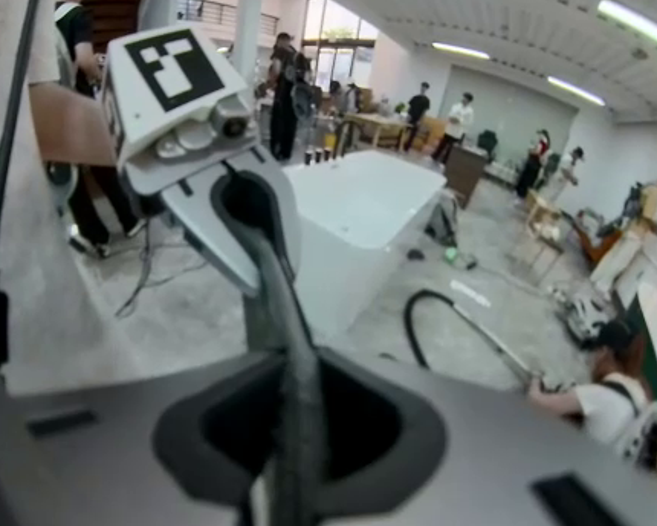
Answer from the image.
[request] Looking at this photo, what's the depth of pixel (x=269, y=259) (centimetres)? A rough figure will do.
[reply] 15 cm
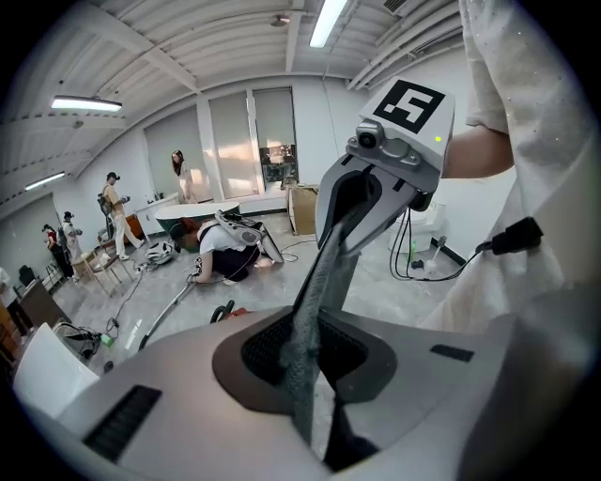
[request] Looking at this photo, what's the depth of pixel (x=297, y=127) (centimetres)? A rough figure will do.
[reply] 237 cm
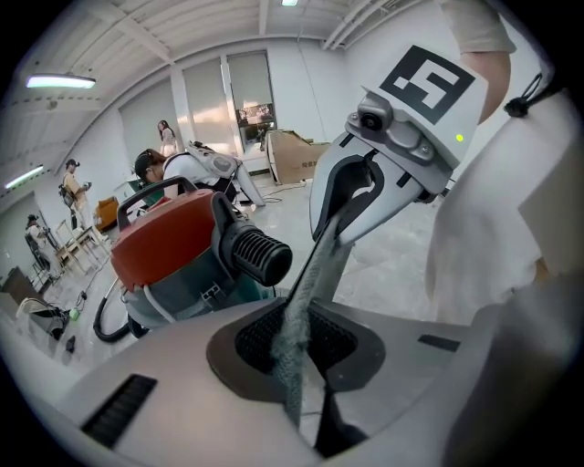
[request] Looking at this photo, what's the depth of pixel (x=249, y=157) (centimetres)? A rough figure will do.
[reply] 248 cm
